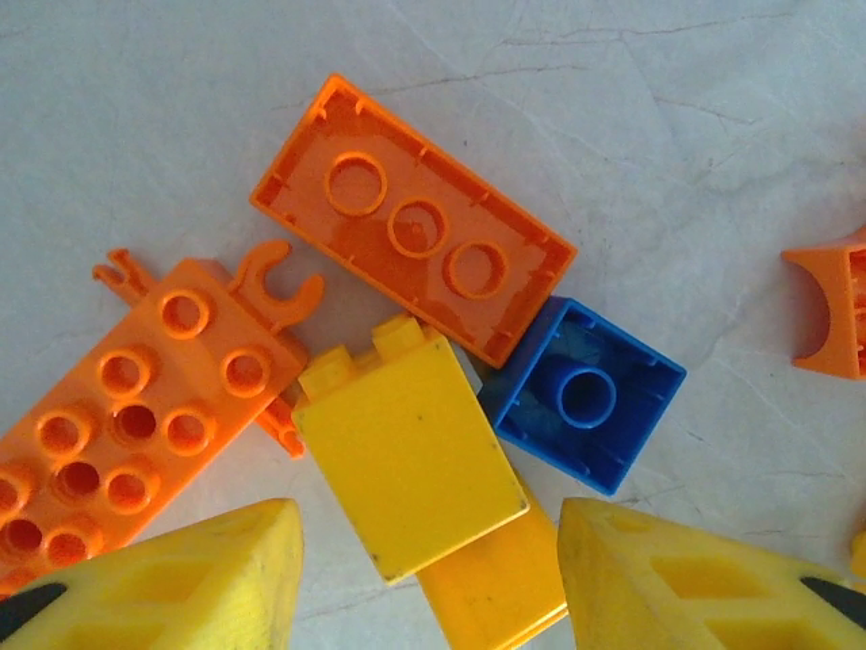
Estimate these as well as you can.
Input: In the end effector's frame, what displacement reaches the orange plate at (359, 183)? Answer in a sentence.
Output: The gripper should go 0.015 meters to the left, 0.050 meters up and 0.047 meters forward.
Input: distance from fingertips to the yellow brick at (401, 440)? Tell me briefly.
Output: 0.016 meters from the fingertips.
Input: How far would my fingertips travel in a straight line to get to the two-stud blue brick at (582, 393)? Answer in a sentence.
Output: That's about 0.046 meters.
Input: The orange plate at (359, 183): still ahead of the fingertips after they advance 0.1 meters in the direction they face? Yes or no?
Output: no
